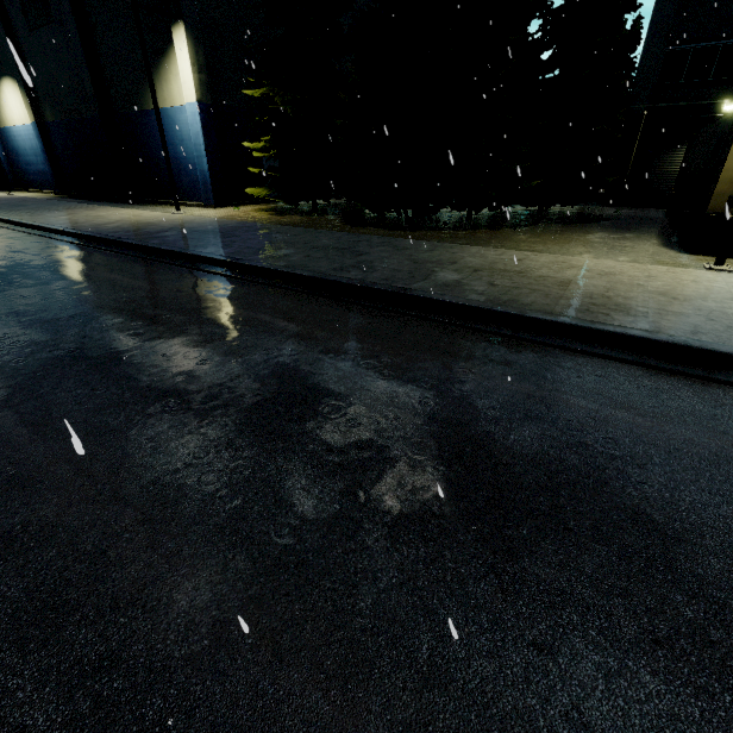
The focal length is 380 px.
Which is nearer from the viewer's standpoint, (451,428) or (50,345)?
(451,428)

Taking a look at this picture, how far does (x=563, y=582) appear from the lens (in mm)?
2543

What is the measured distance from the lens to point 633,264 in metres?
9.31

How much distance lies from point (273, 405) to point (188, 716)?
2.80m

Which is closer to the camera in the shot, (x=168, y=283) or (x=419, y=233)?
(x=168, y=283)

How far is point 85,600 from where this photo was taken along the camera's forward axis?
7.98 feet

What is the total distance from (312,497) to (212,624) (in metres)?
1.09

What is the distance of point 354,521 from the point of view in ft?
9.73

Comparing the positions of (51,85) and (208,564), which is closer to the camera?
(208,564)

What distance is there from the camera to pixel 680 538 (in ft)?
9.33

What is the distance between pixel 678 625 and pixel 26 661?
3787 millimetres

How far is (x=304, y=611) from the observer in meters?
2.38

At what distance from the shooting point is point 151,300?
7.72 meters

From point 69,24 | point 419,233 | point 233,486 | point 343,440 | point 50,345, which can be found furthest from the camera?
point 69,24

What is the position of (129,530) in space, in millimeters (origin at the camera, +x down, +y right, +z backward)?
(1239, -1806, -2895)

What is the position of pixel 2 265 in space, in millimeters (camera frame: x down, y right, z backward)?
(-2750, -9907, -10307)

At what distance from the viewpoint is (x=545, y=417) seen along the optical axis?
419 centimetres

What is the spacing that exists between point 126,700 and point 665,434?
4834 millimetres

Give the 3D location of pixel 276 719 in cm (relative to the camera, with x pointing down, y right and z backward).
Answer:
(176, -45, -192)

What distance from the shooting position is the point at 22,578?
2.55 metres

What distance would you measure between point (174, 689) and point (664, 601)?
9.67ft

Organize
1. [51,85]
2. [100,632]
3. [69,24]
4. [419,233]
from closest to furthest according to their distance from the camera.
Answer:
[100,632]
[419,233]
[69,24]
[51,85]

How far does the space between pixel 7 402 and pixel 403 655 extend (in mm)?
5082
